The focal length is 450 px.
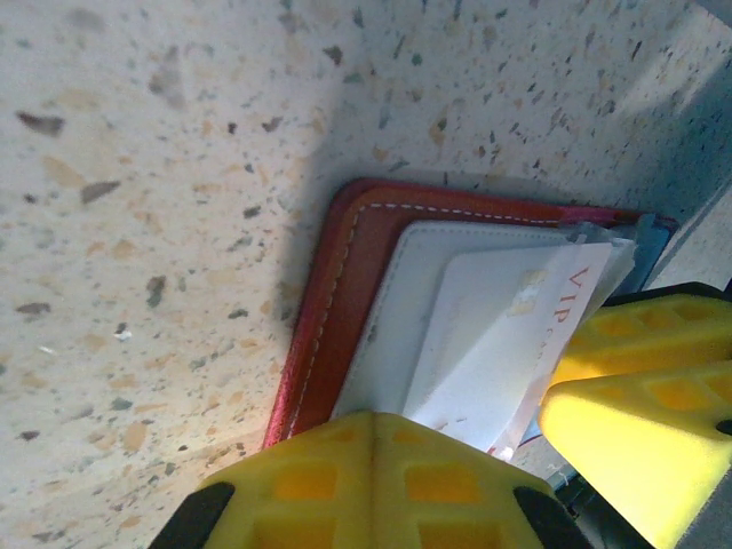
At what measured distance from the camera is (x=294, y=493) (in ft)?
0.233

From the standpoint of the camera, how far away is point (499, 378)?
11.2 centimetres

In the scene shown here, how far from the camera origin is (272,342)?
0.071m

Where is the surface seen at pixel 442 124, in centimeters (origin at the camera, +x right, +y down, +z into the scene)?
(1.2, -2.3, 6.9)

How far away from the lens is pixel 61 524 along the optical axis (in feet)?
0.209

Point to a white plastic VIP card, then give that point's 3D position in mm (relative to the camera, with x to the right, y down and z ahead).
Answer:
(503, 344), at (32, 17, 105)

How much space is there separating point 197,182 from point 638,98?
0.345 feet

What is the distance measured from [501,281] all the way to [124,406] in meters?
0.070

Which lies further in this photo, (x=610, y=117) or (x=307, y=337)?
(x=610, y=117)

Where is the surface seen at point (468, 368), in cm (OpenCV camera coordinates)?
(2.3, 2.1, 10.1)

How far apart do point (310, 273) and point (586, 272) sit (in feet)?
0.249

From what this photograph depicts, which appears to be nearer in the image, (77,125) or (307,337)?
(77,125)

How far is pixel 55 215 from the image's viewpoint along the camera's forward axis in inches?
1.71

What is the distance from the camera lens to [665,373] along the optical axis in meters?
0.111

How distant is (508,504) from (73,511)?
0.062m

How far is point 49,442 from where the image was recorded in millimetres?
56

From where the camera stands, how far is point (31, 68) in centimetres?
3.7

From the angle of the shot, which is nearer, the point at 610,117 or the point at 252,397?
the point at 252,397
